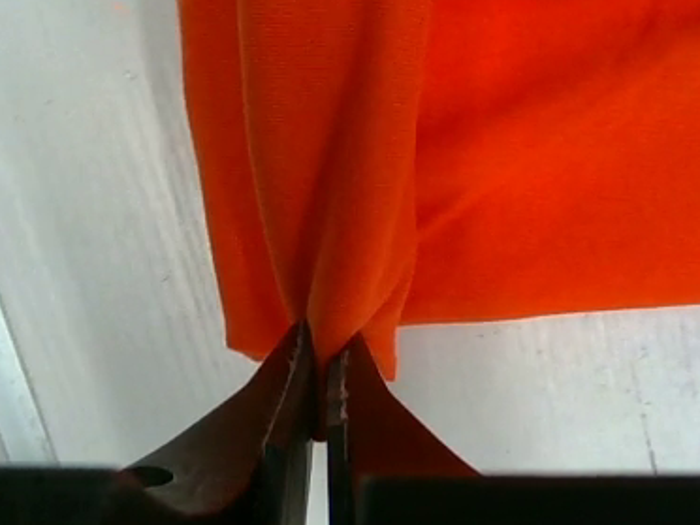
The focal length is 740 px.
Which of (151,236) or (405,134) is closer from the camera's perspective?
(405,134)

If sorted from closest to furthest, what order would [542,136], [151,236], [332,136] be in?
[332,136] → [542,136] → [151,236]

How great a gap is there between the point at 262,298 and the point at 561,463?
9.2 centimetres

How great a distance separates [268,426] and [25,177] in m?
0.126

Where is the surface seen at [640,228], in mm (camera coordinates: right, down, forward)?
(69, -8, 173)

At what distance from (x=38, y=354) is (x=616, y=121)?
0.517 ft

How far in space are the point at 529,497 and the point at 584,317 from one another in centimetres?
16.1

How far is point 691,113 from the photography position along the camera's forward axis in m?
0.167

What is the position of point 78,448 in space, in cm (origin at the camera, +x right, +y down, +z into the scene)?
(-7.4, 5.1, 20.2)

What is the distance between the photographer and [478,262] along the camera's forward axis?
0.583 ft

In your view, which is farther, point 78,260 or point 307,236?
point 78,260

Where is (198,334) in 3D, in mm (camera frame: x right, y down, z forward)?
(-40, 19, 193)

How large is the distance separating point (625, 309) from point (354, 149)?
89mm

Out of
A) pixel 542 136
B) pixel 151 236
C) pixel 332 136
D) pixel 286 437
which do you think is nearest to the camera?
pixel 286 437

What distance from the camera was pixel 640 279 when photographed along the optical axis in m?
0.177

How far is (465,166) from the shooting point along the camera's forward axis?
0.171m

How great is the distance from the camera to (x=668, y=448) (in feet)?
0.626

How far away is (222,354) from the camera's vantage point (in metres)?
0.194

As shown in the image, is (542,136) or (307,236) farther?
(542,136)

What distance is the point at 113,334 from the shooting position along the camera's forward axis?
0.638 feet

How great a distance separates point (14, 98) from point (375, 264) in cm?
10.6

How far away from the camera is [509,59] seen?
0.547 feet

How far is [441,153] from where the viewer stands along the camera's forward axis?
0.556ft
